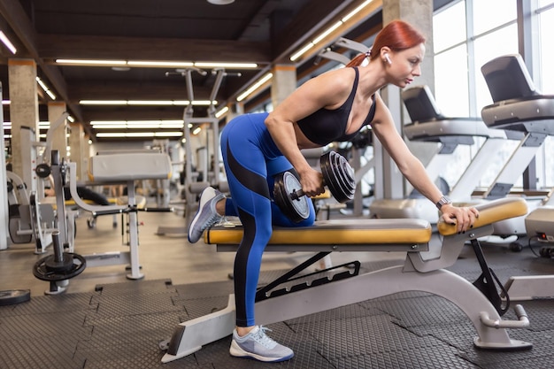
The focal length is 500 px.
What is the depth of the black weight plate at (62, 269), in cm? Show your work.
Opposite edges: (32, 271), (86, 263)
True size ≈ 33.0 cm
Apparent size = √((86 − 32)² + (271 − 263)²) = 55 px
Depth = focal length × true size ÷ apparent size = 500 × 33.0 ÷ 55 = 300.0 cm
